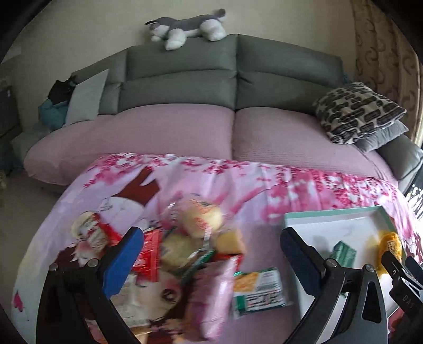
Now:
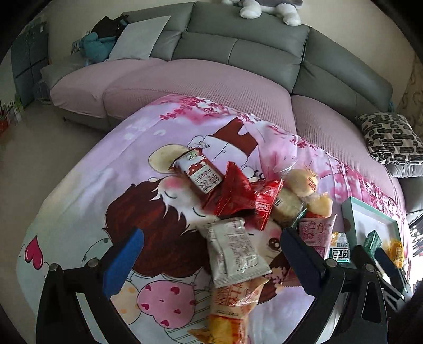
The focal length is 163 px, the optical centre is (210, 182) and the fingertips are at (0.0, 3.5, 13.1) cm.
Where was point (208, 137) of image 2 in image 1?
[112, 198]
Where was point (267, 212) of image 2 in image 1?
[144, 267]
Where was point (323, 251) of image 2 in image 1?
[207, 307]
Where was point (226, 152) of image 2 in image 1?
[124, 208]
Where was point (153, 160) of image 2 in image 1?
[73, 229]
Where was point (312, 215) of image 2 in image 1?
[219, 256]
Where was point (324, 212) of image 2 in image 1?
[235, 250]
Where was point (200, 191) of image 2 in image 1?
[94, 252]
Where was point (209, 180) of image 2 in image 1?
[100, 241]
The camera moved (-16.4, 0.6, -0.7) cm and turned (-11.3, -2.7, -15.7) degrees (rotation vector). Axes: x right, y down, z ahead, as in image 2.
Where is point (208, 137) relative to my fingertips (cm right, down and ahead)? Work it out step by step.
Same point in image 1: (112, 198)
Lens distortion: too large to triangulate
Depth ≈ 27.9 cm
Right of the camera ≈ -0.4 cm
Down from the camera ≈ -7.9 cm
Offset = (right, down, depth) - fingertips = (-0.4, -7.9, 27.9) - (0.0, 3.5, 13.1) = (-0.4, -11.4, 14.8) cm
Between the fingers? no
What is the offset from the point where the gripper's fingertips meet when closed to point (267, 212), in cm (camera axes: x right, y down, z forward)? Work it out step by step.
Same point in image 1: (144, 267)
Lens distortion: too large to triangulate
Depth ≈ 19.6 cm
Right of the camera ≈ 7.2 cm
Down from the camera ≈ 3.9 cm
Offset = (right, down, depth) - fingertips = (7.2, 3.9, 19.6) - (0.0, 3.5, 13.1) = (7.2, 0.4, 6.5) cm
Between the fingers? no
